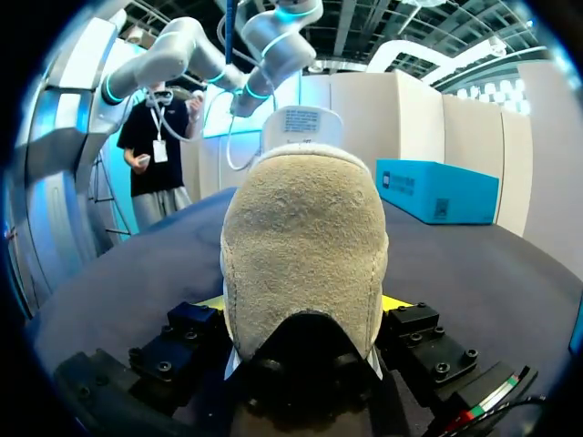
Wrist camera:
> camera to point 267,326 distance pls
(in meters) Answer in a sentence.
Along the camera's viewing axis, point 267,326 is 0.07 m out.
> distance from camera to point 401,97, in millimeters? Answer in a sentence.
From the lens, point 401,97 is about 1311 mm away.
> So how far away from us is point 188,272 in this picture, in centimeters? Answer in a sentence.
From where the picture was taken, point 188,272 is about 20 cm away.
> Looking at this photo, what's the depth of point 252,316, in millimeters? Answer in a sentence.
The depth of point 252,316 is 73 mm.
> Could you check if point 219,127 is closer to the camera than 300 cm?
yes
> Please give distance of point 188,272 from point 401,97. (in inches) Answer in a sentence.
The actual distance between point 188,272 and point 401,97 is close to 76 in.
